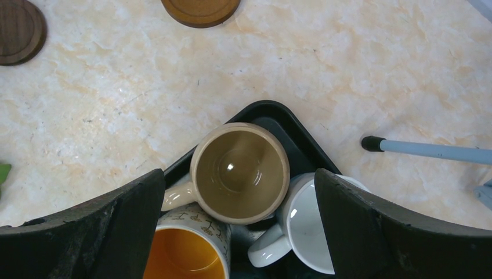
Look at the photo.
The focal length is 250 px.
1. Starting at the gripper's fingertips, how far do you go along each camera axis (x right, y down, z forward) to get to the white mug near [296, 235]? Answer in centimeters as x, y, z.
[4.9, 6.4, 7.7]
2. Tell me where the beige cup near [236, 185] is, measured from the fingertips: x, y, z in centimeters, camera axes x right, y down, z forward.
[-0.8, 3.3, 15.1]
